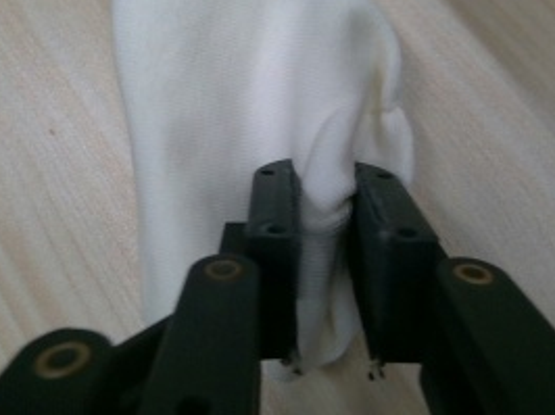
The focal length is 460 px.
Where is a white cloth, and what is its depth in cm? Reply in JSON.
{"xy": [257, 55], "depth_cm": 9.4}
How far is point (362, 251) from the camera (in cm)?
8.1
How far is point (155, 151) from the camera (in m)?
0.092
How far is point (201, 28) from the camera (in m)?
0.092
